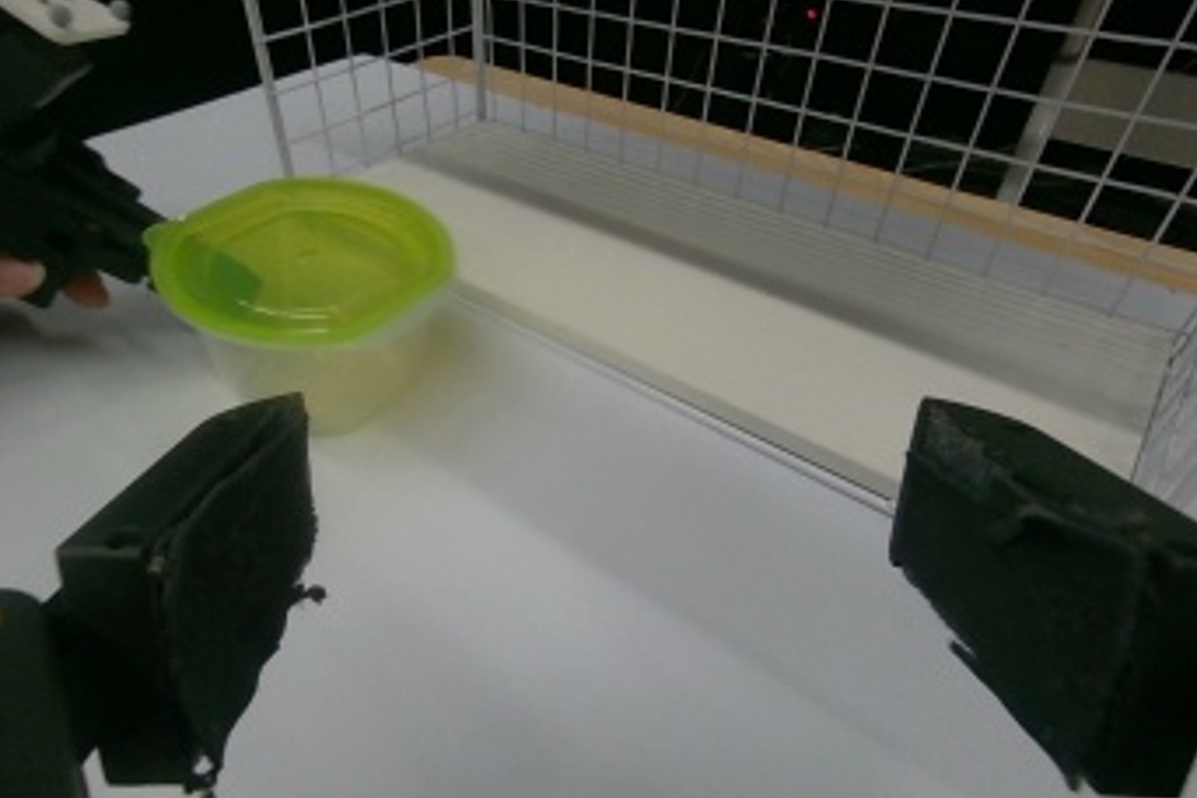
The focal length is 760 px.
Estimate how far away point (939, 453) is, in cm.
8.7
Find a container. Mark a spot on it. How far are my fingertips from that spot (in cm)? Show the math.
Where the fingertips would meet: at (587, 449), depth ≈ 11.2 cm
Container: at (302, 271), depth ≈ 31.6 cm
Forward = object depth - fingertip depth = 31.6 - 11.2 = 20.4 cm
Right of the fingertips ≈ -10.2 cm
Down from the fingertips ≈ -6.2 cm
Total distance = √(forward² + right² + down²) = √(20.4² + (-10.2)² + (-6.2)²) = 23.6 cm
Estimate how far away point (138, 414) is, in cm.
30.6
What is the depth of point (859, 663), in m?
0.221
